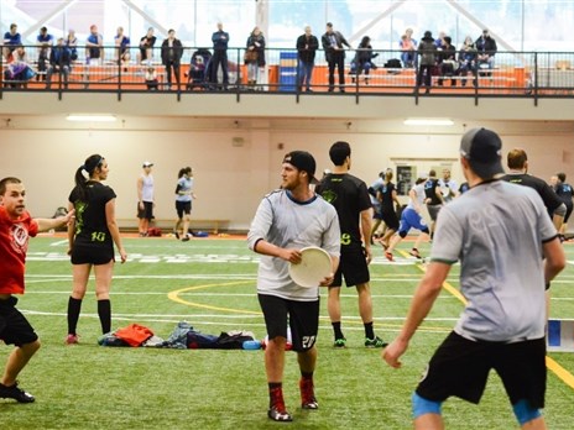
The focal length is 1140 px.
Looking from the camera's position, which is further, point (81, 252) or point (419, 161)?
point (419, 161)

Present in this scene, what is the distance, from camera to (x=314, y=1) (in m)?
40.7

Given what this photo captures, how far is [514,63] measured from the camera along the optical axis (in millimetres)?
37733

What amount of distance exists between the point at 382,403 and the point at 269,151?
2959 centimetres

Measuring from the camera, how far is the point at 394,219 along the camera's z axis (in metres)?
24.8

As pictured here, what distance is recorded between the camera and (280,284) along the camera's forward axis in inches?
330

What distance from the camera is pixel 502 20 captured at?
40638 mm

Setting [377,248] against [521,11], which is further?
[521,11]

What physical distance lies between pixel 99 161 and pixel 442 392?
7.00m

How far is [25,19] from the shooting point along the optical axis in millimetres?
40687

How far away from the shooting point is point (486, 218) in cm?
554

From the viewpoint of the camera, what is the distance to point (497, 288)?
5.54 meters

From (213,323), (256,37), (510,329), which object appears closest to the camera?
(510,329)

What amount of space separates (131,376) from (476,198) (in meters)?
5.32

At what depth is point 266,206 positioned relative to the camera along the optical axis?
842 cm

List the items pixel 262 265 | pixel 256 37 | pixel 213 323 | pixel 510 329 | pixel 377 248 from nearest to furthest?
pixel 510 329 < pixel 262 265 < pixel 213 323 < pixel 377 248 < pixel 256 37

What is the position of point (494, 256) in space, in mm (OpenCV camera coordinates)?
(1013, 203, 5548)

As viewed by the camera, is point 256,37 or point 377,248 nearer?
point 377,248

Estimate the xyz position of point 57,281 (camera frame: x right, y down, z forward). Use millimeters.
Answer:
(-3897, 1124, 19323)

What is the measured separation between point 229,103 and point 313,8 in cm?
789

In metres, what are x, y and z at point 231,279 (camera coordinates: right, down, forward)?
(-0.97, 1.14, 19.98)

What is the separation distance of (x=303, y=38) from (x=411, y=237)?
23.4 ft

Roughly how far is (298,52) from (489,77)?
20.5 feet
